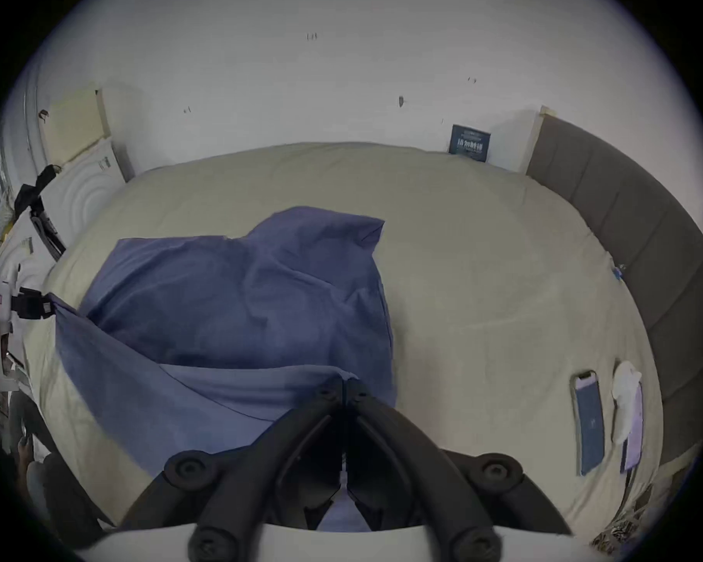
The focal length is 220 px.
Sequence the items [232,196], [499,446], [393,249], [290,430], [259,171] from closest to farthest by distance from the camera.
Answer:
[290,430] < [499,446] < [393,249] < [232,196] < [259,171]

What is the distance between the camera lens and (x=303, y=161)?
576 millimetres

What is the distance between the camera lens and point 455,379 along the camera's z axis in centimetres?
19.2

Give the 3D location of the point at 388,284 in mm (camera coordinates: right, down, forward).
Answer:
(45, 4, 269)

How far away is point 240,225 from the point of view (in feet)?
1.157

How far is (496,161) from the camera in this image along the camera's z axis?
749mm

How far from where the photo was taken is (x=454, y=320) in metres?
0.235

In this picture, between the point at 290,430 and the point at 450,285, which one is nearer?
the point at 290,430

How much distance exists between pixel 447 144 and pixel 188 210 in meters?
0.942

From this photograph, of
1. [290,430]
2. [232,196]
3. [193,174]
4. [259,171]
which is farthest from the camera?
[193,174]

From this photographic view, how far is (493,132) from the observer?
65.9 cm

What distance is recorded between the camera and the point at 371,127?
738mm

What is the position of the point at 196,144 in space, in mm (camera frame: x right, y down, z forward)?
(-764, -682, 771)

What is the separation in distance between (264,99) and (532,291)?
1.056m

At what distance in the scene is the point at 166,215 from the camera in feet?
1.317

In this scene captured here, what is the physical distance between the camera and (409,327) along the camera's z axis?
0.232m

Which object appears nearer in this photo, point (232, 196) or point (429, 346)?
point (429, 346)

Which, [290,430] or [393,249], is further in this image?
[393,249]

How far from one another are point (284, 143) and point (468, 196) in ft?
2.517

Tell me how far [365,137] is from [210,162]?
64.2cm

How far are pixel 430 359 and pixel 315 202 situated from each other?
33.6cm

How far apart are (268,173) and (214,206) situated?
185 mm

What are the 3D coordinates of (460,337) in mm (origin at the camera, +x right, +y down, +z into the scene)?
(122, 63, 221)
